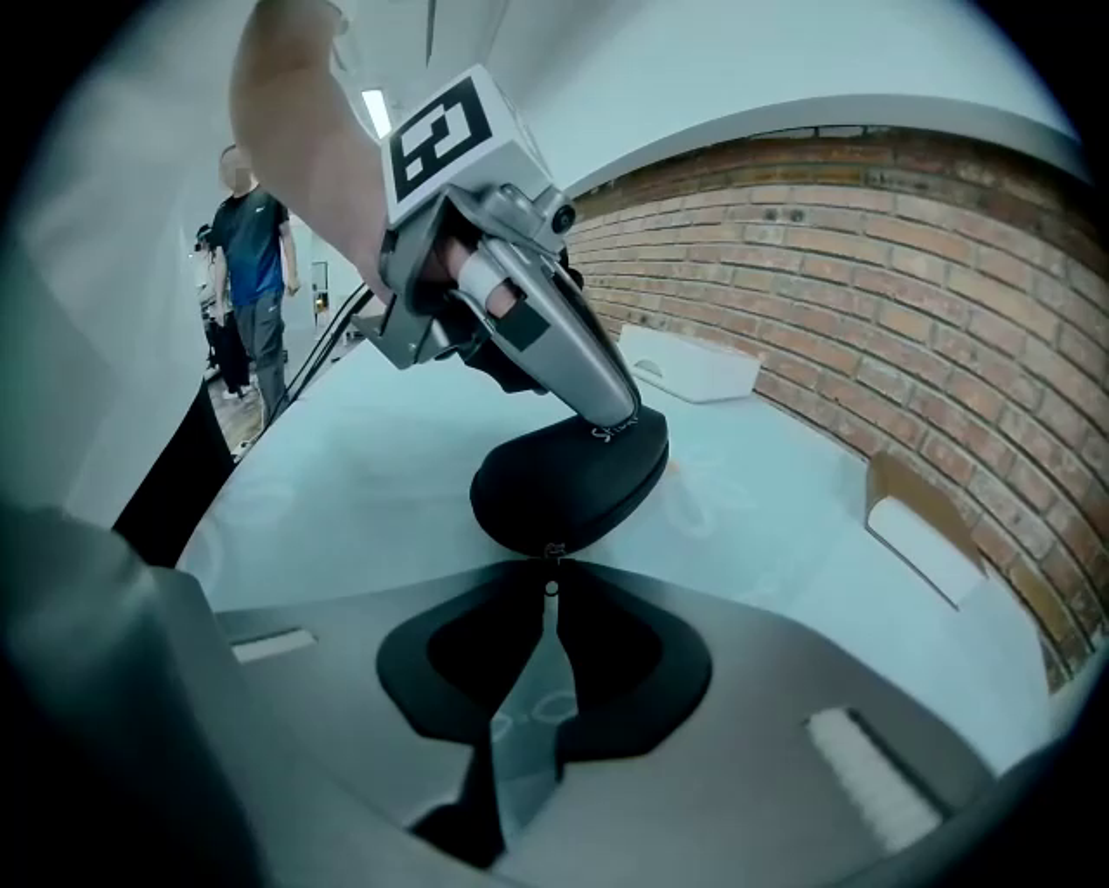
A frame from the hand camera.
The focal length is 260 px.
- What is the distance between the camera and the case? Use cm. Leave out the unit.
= 13.0
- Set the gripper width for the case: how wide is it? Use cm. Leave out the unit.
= 6.9
